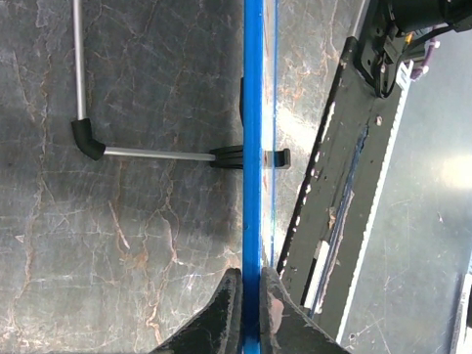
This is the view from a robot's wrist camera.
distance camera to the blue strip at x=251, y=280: 5 inches
